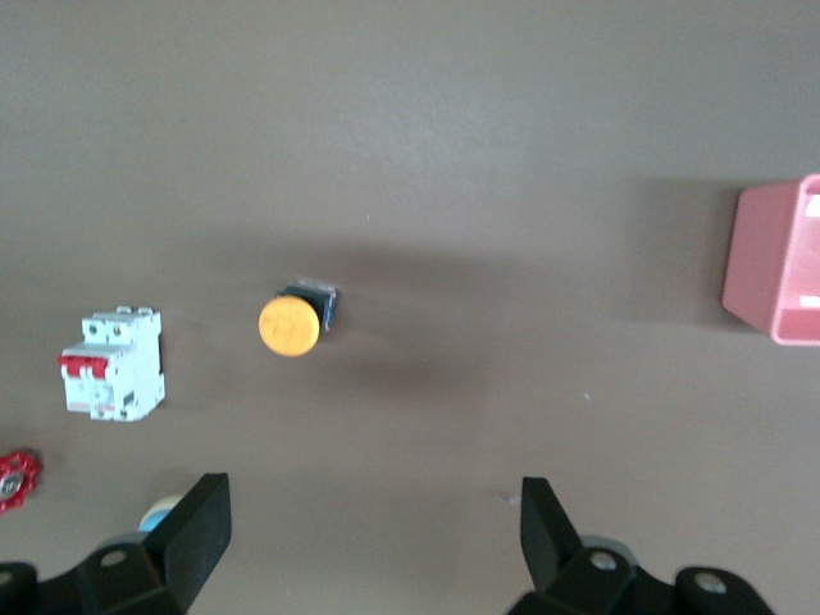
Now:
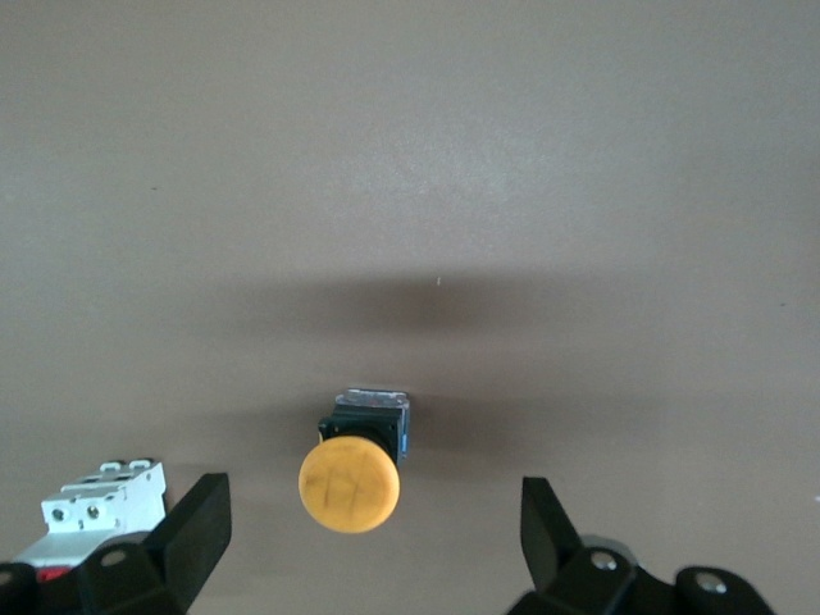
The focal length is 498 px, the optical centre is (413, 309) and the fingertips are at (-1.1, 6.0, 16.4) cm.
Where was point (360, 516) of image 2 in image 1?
[294, 345]
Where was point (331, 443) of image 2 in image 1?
[281, 299]
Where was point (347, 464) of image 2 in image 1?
[290, 312]
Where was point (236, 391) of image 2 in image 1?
[219, 270]
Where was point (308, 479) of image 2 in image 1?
[265, 318]
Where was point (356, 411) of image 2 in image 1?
[301, 291]
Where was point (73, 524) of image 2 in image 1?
[102, 338]
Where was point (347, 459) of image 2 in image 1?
[291, 309]
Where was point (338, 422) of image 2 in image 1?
[288, 293]
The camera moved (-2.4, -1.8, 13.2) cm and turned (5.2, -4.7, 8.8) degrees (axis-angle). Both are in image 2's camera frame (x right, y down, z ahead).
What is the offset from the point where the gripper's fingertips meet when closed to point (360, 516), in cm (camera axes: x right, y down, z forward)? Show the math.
Match in image 1: (294, 345)
Lens distortion: small
Without the rotation = (294, 345) rotated by (-5.2, 4.7, -8.8) degrees = (345, 404)
Disparity in y = 404 − 516 = -112 px
Pixels from centre = 404 − 309 = 95 px
Depth = (focal length × move down − pixels from centre × move ahead) ÷ disparity = (498 × (-1.8) − 95 × 13.2) ÷ (-112) = (-896.4 − 1254) ÷ (-112) = -2150.4 ÷ (-112) = 19.2 cm
Right of the camera = (x − centre x) × depth ÷ focal length = (360 − 413) × 19.2 ÷ 498 = -2.0 cm
Down from the camera = (y − centre y) × depth ÷ focal length = (516 − 309) × 19.2 ÷ 498 = 8.0 cm
From the fingertips = (right, down, depth) − fingertips = (-2.0, 8.0, 19.2) − (-1.1, 6.0, 16.4) = (-0.9, 2.0, 2.8) cm
Between the fingers? no
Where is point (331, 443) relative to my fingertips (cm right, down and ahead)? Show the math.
Match in image 1: (281, 299)
Lens distortion: small
Without the rotation = (281, 299) rotated by (-5.2, 4.7, -8.8) degrees = (327, 361)
Disparity in y = 361 − 443 = -82 px
Pixels from centre = 361 − 309 = 52 px
Depth = (focal length × move down − pixels from centre × move ahead) ÷ disparity = (498 × (-1.8) − 52 × 13.2) ÷ (-82) = (-896.4 − 686.4) ÷ (-82) = -1582.8 ÷ (-82) = 19.3 cm
Right of the camera = (x − centre x) × depth ÷ focal length = (331 − 413) × 19.3 ÷ 498 = -3.2 cm
Down from the camera = (y − centre y) × depth ÷ focal length = (443 − 309) × 19.3 ÷ 498 = 5.2 cm
From the fingertips = (right, down, depth) − fingertips = (-3.2, 5.2, 19.3) − (-1.1, 6.0, 16.4) = (-2.1, -0.8, 2.9) cm
Between the fingers? no
